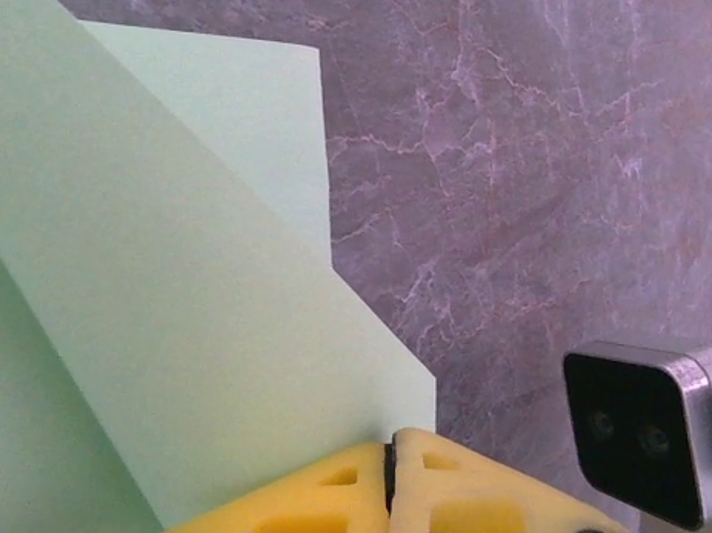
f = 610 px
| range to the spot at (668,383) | 0.14 metres |
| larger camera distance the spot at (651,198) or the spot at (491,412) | The spot at (651,198) |
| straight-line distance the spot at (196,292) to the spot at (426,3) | 0.11 metres |
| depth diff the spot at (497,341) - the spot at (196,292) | 0.10 metres |
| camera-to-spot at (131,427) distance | 0.08 metres |
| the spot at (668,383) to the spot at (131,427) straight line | 0.12 metres |
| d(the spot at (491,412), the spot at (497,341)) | 0.02 metres |
